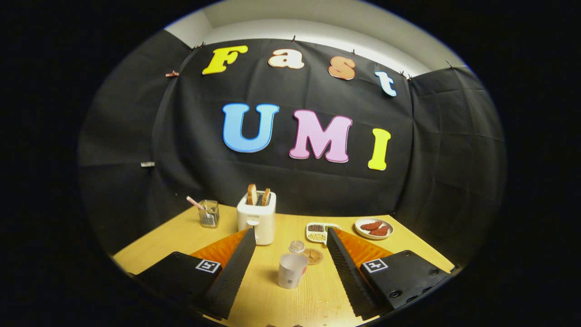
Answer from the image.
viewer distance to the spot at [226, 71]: 0.661 m
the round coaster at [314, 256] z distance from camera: 0.373 m
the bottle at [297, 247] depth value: 0.228 m
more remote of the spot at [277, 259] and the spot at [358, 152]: the spot at [358, 152]
